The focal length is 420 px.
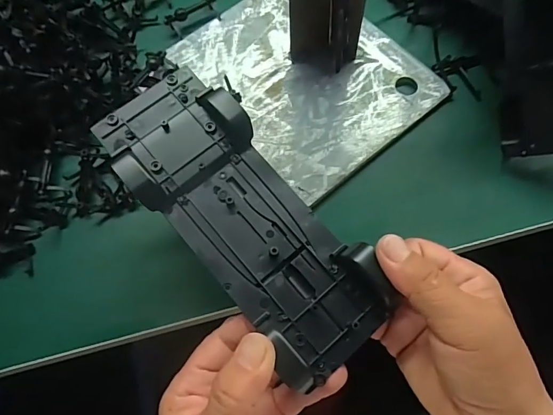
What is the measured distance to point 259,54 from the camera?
0.366 metres

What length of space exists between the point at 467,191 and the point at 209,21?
0.887 ft

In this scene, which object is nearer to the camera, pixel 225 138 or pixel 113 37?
pixel 225 138

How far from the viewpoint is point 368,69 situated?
1.155ft

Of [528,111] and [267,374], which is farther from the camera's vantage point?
[528,111]

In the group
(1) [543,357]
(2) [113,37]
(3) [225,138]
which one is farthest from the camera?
(1) [543,357]

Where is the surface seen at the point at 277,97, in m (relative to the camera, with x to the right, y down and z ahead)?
(0.001, -0.092, 0.347)

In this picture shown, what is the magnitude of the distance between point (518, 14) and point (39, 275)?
39.0 cm

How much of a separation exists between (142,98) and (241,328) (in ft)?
0.490

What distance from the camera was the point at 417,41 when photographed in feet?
1.220

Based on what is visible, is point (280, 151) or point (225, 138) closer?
point (225, 138)

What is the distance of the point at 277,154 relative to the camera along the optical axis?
12.83 inches

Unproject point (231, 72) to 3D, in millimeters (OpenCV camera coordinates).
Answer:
(-39, -116, 359)

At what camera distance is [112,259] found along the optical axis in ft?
1.015

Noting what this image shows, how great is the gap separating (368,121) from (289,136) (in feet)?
0.212

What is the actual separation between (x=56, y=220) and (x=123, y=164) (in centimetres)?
12.2

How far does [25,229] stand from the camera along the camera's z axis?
315 millimetres

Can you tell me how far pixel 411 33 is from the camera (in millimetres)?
376

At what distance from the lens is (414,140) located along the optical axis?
1.088ft

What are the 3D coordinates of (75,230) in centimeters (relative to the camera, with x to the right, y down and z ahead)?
(-15.4, 1.8, 31.8)

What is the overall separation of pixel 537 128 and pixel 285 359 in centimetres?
24.2

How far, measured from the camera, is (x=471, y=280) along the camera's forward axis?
226 millimetres

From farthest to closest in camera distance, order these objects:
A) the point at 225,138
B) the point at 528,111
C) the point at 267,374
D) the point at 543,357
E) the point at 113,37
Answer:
the point at 543,357 → the point at 113,37 → the point at 528,111 → the point at 225,138 → the point at 267,374
